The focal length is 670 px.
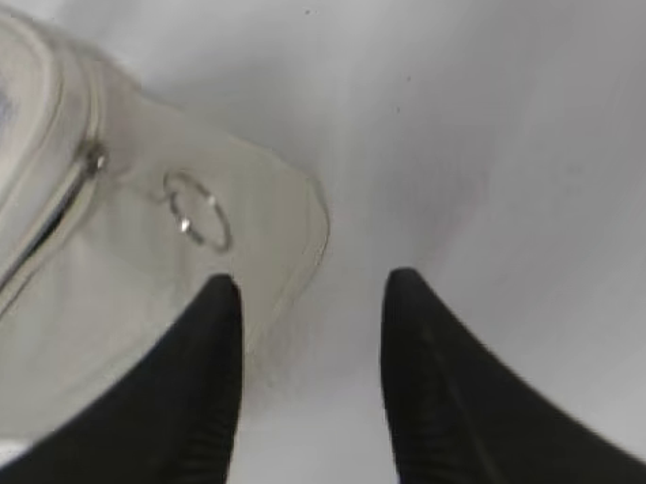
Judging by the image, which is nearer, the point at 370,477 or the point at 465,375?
the point at 465,375

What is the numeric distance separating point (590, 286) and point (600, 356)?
21 millimetres

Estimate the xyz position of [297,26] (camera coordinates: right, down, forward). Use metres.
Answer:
(-0.011, -0.092, 0.280)

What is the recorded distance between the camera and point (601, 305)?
20.4 centimetres

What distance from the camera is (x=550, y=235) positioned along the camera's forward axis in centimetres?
21.5

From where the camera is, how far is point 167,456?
0.232 feet

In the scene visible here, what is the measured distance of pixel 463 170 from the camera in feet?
0.765

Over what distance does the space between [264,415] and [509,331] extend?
3.46 inches

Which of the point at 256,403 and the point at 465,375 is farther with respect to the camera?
the point at 256,403

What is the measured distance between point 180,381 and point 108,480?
0.020 m

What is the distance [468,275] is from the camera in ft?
0.729

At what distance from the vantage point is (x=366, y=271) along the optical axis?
23.7 cm

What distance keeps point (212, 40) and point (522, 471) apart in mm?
266

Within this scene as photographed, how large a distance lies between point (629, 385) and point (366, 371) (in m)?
0.079

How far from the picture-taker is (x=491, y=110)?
0.235 m

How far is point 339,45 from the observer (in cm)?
26.9

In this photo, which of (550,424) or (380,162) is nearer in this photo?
(550,424)

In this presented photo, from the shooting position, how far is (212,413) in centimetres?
9.8

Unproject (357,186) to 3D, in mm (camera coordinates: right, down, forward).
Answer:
(13, -21, 248)

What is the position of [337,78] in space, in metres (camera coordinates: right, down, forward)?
(0.006, -0.066, 0.265)

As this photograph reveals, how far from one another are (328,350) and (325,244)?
3.8cm
